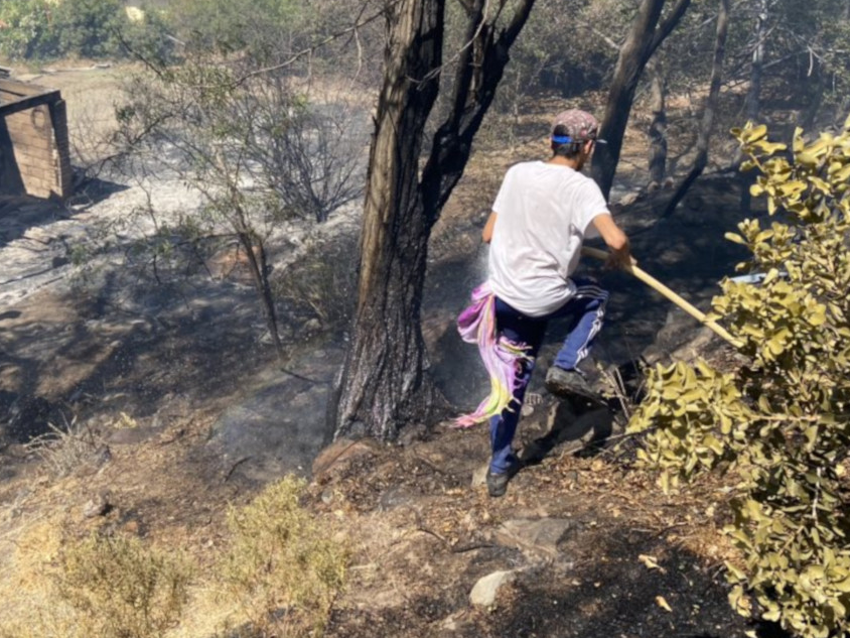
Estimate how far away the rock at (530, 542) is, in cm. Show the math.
Endpoints: (495, 536), (571, 533)
Real size: about 35.6 cm
Size in the image = sqrt((571 - 495)^2 + (536 - 533)^2) = 76 px
Focal length: about 870 px
Distance = focal length * real size / size in the image = 870 * 35.6 / 76 = 407.5 cm
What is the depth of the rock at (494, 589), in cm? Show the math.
Endpoints: (507, 570), (475, 607)
Real size: about 21.2 cm
Size in the image = sqrt((507 - 475)^2 + (607 - 570)^2) = 49 px
Distance = focal length * real size / size in the image = 870 * 21.2 / 49 = 376.4 cm
